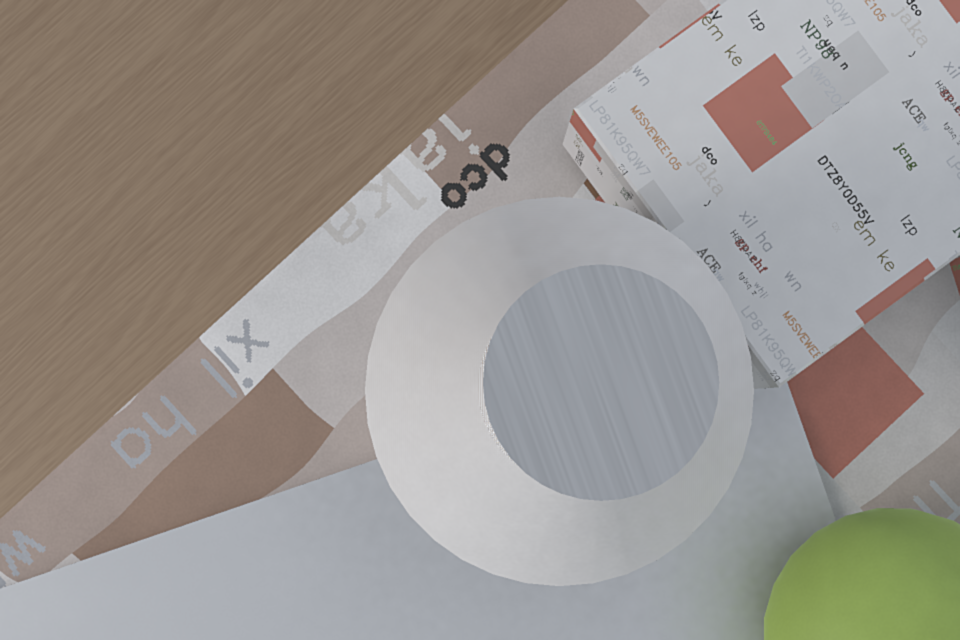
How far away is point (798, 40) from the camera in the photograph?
1.490 feet

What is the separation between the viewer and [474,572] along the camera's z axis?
0.511 m

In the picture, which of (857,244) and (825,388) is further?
(825,388)

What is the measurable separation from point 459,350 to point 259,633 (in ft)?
0.817

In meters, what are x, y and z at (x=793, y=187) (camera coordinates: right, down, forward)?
(0.084, -0.036, 0.452)

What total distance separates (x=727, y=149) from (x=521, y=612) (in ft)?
0.513

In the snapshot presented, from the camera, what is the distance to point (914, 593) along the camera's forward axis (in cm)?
44.5

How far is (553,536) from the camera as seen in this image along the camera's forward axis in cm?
30.0

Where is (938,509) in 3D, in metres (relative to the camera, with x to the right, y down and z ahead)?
(0.140, 0.058, 0.514)

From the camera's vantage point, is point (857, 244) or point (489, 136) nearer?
point (857, 244)

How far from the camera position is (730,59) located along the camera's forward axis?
0.454 meters

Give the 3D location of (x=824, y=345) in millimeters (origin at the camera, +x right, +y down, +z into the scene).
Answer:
(92, 7, 450)

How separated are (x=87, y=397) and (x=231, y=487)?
91.3 centimetres

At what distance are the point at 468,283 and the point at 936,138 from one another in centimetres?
20.2

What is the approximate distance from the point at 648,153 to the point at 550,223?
0.145 meters

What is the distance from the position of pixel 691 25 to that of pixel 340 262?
13.4cm

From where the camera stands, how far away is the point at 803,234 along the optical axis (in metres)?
0.452

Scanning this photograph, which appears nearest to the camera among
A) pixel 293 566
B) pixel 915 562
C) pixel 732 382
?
pixel 732 382

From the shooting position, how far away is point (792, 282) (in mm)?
451

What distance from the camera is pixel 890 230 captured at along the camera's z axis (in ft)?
1.481

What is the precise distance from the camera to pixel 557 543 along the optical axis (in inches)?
11.93

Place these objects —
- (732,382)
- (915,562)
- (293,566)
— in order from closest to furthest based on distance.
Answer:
(732,382)
(915,562)
(293,566)
